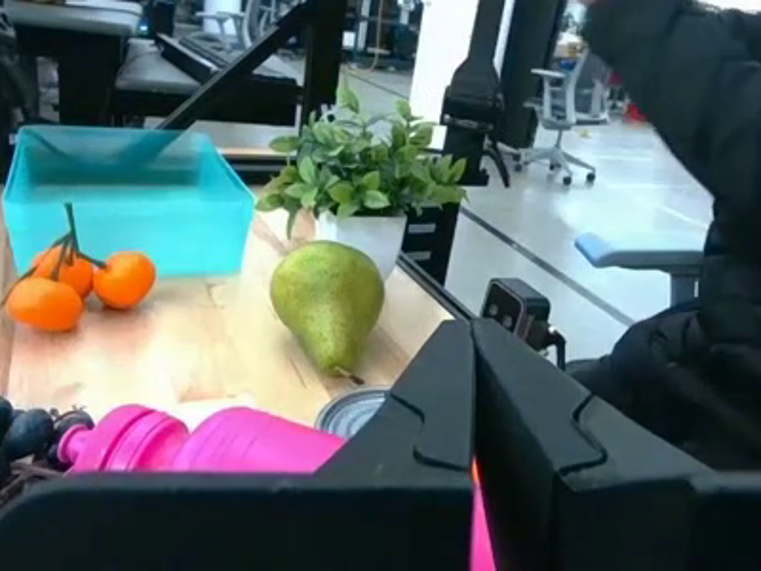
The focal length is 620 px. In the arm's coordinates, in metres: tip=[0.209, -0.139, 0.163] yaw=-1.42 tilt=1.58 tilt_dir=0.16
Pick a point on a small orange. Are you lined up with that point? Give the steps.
Small orange: at (124, 278)
Where the gripper would land, going straight down: below the image
Error right in the image ≈ -0.197 m
Error up in the image ≈ 0.302 m
Image right, in the arm's axes = (cos(yaw), sin(yaw)) = (cos(-1.42), sin(-1.42)) = (0.150, -0.989)
Image up, in the arm's axes = (-sin(yaw), cos(yaw)) = (0.989, 0.150)
Move = error right × image right + error up × image up = -0.197 × (0.150, -0.989) + 0.302 × (0.989, 0.150) = (0.269, 0.240) m
Goal = tip + move = (0.209, -0.139) + (0.269, 0.240) = (0.478, 0.101) m
Distance to move = √(0.269² + 0.240²) = 0.361 m
Lined up (within 0.02 m)? 0.361 ≥ 0.02, so no
